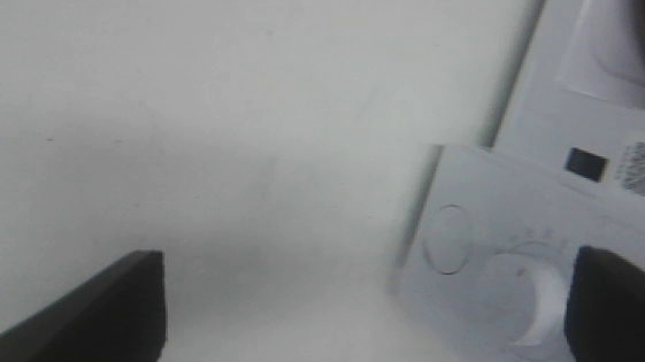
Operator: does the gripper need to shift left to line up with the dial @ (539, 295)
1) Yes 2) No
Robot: 2
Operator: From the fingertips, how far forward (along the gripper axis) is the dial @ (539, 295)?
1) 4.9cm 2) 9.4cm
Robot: 2
